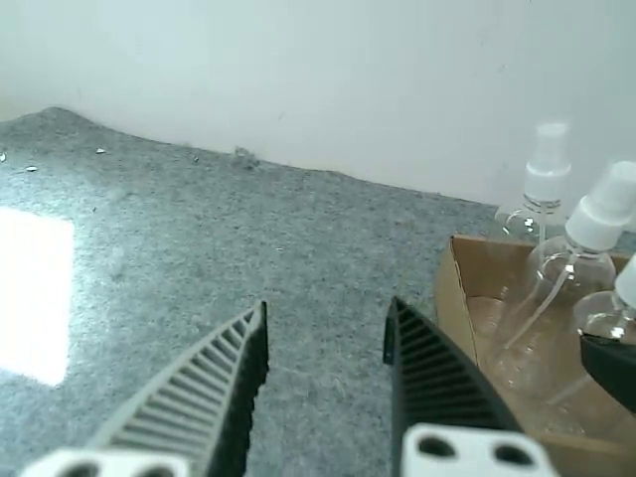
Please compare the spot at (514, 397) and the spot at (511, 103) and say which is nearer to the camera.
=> The spot at (514, 397).
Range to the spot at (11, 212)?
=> 15.2 in.
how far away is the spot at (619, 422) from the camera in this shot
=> 10.4 in.
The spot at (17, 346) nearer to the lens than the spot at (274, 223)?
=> Yes.
